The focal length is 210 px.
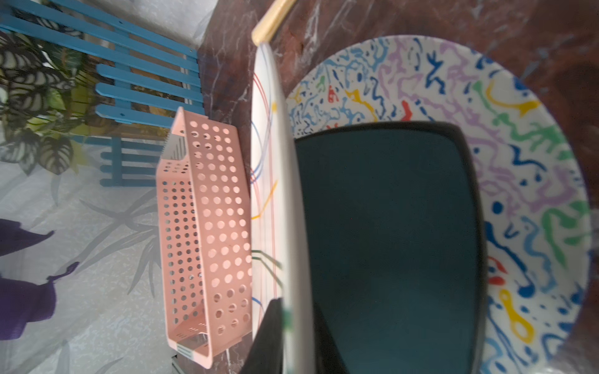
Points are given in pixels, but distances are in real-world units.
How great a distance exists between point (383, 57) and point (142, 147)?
682mm

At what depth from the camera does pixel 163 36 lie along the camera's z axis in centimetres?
47.7

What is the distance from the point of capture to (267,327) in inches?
2.69

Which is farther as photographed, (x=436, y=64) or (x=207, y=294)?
(x=207, y=294)

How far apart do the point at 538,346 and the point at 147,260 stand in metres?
0.862

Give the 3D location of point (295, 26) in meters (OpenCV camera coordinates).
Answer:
(0.004, -0.169, 0.235)

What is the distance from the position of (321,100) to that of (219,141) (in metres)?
0.169

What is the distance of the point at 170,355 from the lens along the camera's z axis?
0.676m

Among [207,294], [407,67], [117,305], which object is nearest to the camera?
[407,67]

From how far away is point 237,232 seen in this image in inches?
10.52

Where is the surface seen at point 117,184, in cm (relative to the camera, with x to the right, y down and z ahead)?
(-45.4, -1.1, 54.3)

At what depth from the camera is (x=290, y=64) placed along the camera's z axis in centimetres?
24.2

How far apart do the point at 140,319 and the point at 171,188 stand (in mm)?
498

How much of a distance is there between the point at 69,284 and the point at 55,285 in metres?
0.026

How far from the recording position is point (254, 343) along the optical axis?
0.063 meters

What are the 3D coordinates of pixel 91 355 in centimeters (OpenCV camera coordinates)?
(-54.8, 42.4, 57.1)

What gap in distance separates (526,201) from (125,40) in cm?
57.3

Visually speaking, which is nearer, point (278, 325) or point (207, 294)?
point (278, 325)

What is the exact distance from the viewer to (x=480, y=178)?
0.115 metres

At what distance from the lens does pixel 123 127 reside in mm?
441

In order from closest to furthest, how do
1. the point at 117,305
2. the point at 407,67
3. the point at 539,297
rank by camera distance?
the point at 539,297, the point at 407,67, the point at 117,305

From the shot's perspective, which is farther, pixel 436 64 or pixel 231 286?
pixel 231 286

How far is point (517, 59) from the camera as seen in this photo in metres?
0.109
